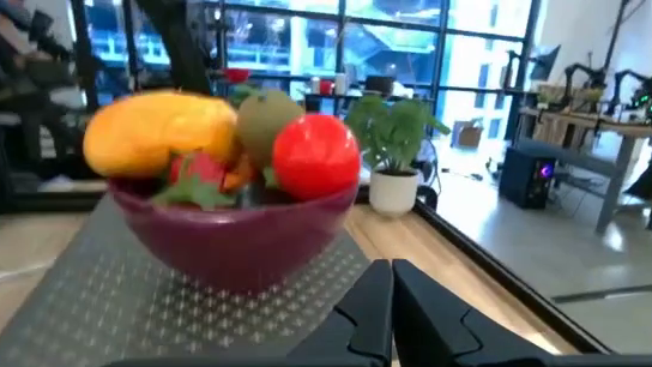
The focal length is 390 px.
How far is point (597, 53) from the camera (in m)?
3.832
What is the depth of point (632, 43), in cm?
369.3
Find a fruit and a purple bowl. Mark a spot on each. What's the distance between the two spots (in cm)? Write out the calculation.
Fruit: at (317, 155), depth ≈ 21.7 cm
Purple bowl: at (236, 247), depth ≈ 18.4 cm
Difference in the image plane ≈ 5.9 cm
Depth difference = 21.7 − 18.4 = 3.3 cm
Total distance = √(difference in the image plane² + depth difference²) = √(5.9² + 3.3²) = 6.8 cm
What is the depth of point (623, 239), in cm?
316.0
